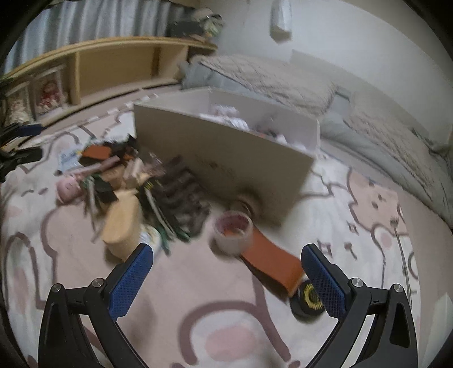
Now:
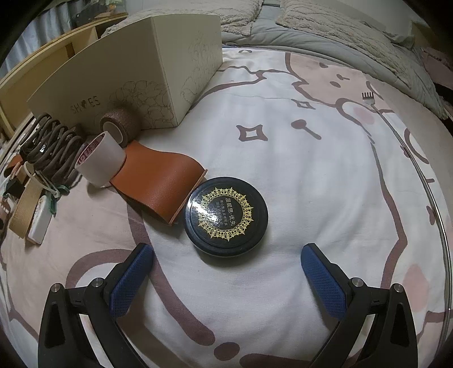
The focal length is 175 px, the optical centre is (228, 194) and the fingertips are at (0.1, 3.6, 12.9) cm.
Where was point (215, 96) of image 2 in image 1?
[304, 206]
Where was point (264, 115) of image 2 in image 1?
[331, 234]
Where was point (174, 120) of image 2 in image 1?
[283, 221]
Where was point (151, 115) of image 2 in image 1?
[269, 211]
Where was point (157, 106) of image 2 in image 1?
[278, 209]
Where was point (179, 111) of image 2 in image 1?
[286, 215]
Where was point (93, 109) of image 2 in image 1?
[221, 175]
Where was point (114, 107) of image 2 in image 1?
[245, 190]
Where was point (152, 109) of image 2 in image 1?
[272, 208]
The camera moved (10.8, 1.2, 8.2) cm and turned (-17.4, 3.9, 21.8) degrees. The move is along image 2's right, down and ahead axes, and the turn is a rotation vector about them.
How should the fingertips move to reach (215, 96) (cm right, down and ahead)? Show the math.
Same point in image 1: (304, 206)
Lens distortion: too large to triangulate
Depth ≈ 19.3 cm
Right of the camera ≈ -1.6 cm
Down from the camera ≈ -12.2 cm
From the fingertips = (right, down, depth) - fingertips = (-1.6, -12.2, 19.3) - (0.1, 3.6, 12.9) = (-1.7, -15.8, 6.4) cm
Between the fingers? no
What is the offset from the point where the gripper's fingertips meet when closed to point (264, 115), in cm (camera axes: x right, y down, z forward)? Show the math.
Same point in image 1: (331, 234)
Lens distortion: too large to triangulate
Depth ≈ 16.8 cm
Right of the camera ≈ 3.9 cm
Down from the camera ≈ -8.4 cm
From the fingertips = (right, down, depth) - fingertips = (3.9, -8.4, 16.8) - (0.1, 3.6, 12.9) = (3.8, -12.0, 3.9) cm
Between the fingers? no
